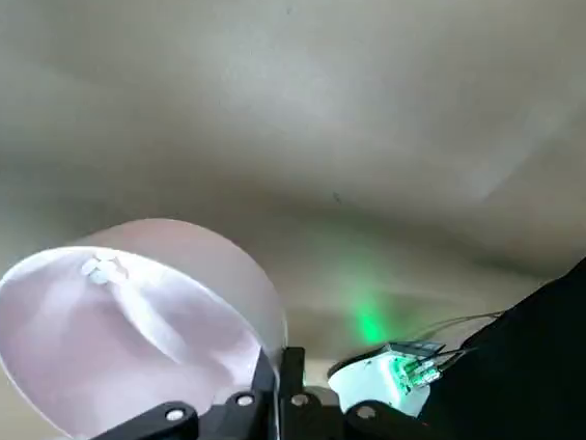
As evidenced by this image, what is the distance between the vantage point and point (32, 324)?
0.154m

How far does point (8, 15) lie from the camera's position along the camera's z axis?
244mm

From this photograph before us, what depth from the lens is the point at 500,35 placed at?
315 mm

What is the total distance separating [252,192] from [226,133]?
0.242ft

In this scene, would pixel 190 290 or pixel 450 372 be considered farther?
pixel 450 372

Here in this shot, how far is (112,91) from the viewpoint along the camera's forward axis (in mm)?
290

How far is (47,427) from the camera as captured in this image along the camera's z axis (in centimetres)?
69.9

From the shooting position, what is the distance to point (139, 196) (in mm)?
368

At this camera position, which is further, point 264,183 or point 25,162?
point 264,183

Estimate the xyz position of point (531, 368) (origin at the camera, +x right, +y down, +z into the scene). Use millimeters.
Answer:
(412, 257, 671)

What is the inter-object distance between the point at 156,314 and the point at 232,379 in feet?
0.159

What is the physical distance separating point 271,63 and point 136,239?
208mm

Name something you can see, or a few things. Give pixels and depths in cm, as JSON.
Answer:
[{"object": "pink bowl", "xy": [129, 335], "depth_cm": 19.3}]

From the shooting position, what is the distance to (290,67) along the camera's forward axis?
0.992 feet

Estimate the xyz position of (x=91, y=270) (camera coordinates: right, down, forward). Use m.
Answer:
(-0.084, 0.021, 0.170)

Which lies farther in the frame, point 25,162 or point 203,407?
point 25,162

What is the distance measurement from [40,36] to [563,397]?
31.65 inches

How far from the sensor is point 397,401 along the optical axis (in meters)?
0.751
